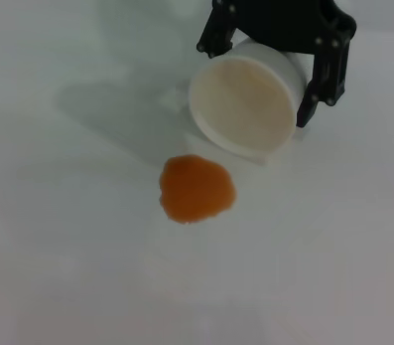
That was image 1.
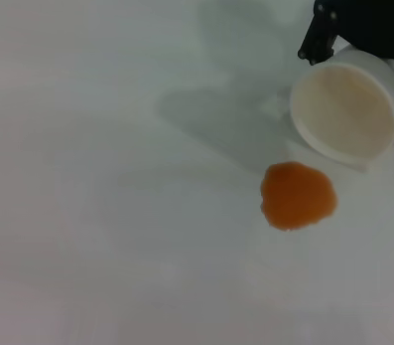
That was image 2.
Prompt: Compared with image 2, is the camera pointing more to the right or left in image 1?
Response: Right.

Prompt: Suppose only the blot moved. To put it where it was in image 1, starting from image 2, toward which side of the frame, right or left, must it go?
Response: Left.

